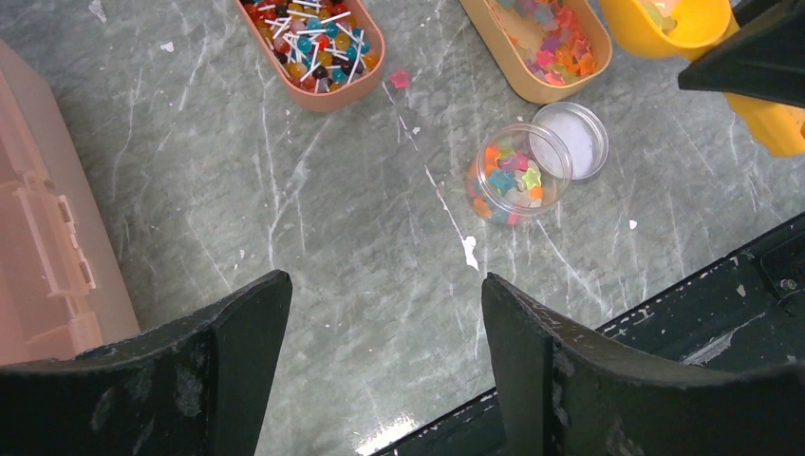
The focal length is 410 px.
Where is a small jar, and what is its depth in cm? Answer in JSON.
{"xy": [521, 168], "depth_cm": 39.4}
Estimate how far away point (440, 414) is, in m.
0.368
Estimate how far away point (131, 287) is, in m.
0.359
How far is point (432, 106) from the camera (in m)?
0.421
